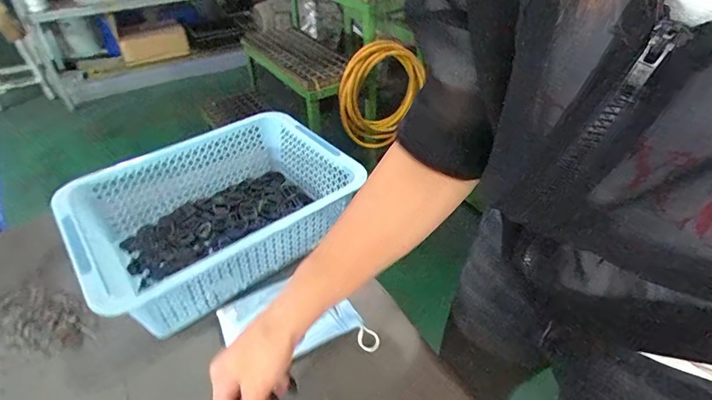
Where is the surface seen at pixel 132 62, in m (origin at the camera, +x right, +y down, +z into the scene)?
(-1.392, -0.856, 2.492)

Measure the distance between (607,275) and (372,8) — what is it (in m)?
1.362

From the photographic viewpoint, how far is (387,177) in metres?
0.364

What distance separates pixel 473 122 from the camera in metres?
0.290

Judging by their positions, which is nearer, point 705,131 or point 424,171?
point 705,131

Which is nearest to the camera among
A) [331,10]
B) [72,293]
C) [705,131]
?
[705,131]

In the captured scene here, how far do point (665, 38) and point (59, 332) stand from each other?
690 millimetres

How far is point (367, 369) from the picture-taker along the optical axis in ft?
1.623

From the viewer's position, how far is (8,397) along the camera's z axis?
0.475 metres

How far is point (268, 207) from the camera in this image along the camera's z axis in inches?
28.36

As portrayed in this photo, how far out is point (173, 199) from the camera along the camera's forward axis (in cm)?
70.4

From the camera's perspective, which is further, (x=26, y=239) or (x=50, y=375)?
(x=26, y=239)

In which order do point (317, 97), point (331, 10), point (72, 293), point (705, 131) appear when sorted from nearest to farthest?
point (705, 131), point (72, 293), point (317, 97), point (331, 10)

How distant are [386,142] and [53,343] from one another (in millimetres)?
1374

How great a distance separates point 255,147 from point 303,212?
0.290m

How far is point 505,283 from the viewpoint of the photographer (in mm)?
456

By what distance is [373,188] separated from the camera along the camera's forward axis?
36.6cm

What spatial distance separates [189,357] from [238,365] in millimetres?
234

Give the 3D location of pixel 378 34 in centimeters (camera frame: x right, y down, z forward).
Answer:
(8.4, -60.7, 146.9)

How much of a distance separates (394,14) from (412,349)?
129.4cm

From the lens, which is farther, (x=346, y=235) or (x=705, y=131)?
(x=346, y=235)

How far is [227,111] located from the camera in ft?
6.902

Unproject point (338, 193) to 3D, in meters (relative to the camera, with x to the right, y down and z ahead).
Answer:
(-0.025, -0.009, 0.574)
